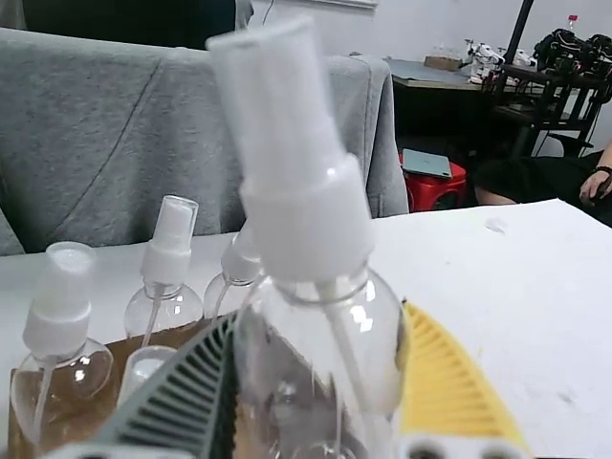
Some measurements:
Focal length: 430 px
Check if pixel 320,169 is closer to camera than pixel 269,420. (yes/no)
yes
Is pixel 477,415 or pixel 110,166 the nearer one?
pixel 477,415
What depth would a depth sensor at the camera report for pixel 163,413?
approximately 8.4cm
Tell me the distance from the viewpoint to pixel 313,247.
approximately 8.4cm
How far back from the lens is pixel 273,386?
approximately 9.9cm
